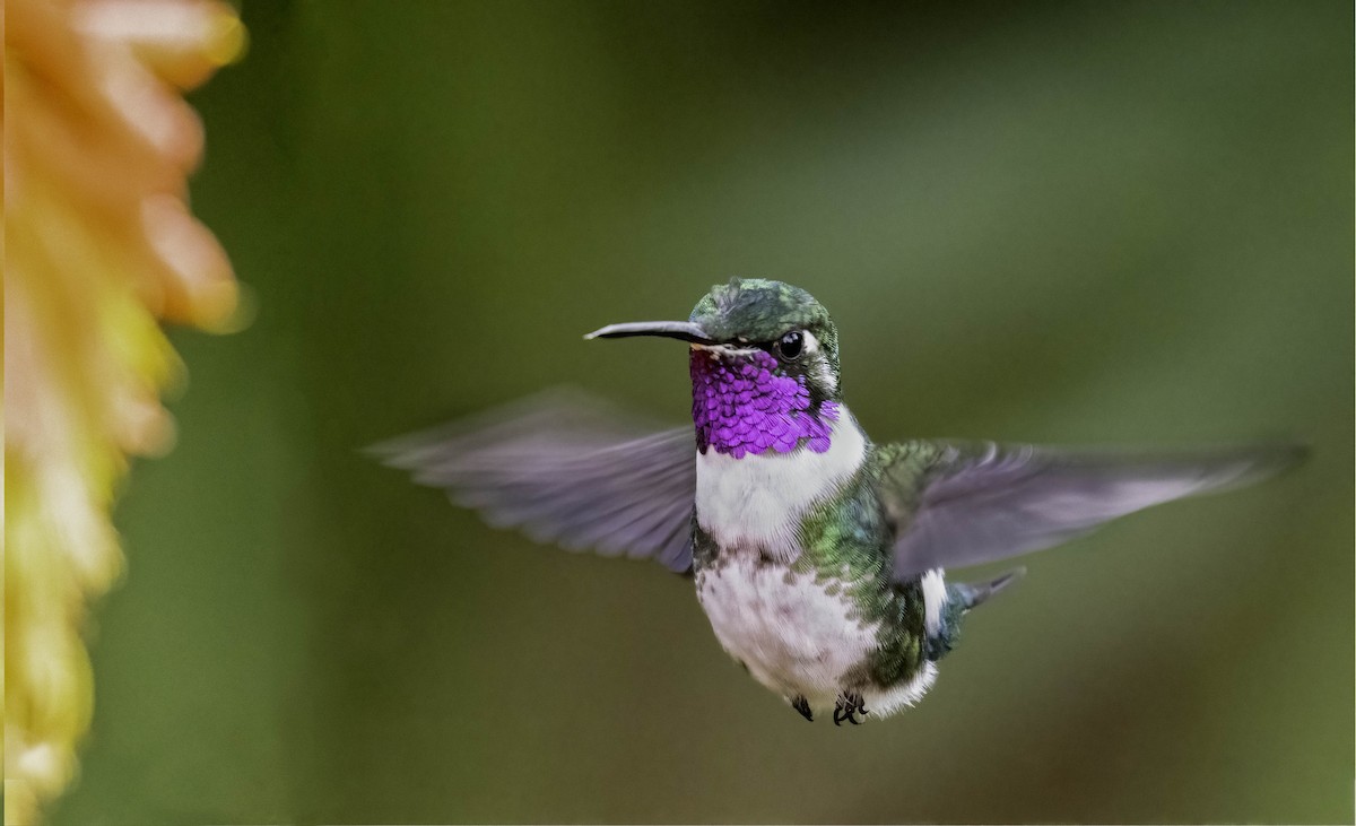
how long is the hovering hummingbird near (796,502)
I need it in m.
0.09 meters.

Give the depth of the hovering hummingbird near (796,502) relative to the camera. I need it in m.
0.17 meters.

